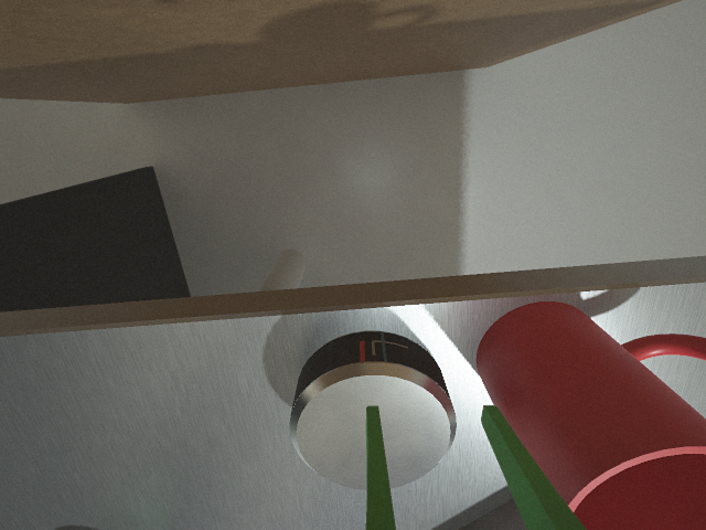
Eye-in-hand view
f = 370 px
The sideways and vertical offset from the gripper's axis to the mug is 6.3 cm right and 1.6 cm down.
To line the gripper up with the point at (79, 442), it should move 19.3 cm left and 10.9 cm down.
Out of the point at (395, 40) and the can, the TCP is closer to the can.
Depth-wise, along the approach, the mug lies in front of the fingers by 1.5 cm.
The Euclidean distance from the gripper fingertips to the point at (271, 353) is 12.2 cm.
In the gripper's forward direction, the gap from the tips to the point at (79, 442) measures 10.1 cm.
